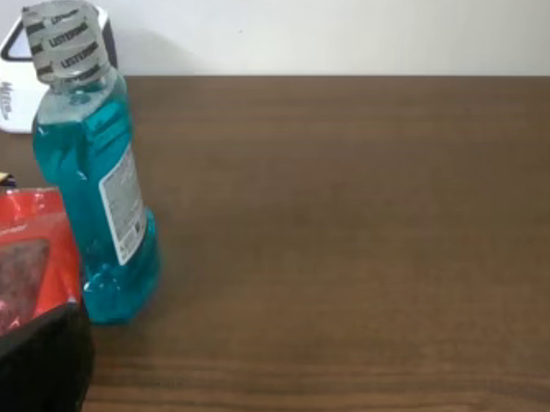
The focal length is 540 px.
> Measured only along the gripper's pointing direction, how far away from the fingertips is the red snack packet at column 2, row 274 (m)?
0.158
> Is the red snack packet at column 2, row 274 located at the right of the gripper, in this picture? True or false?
False.
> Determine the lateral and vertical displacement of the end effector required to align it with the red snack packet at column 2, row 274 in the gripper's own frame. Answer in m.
left: 0.189; down: 0.116
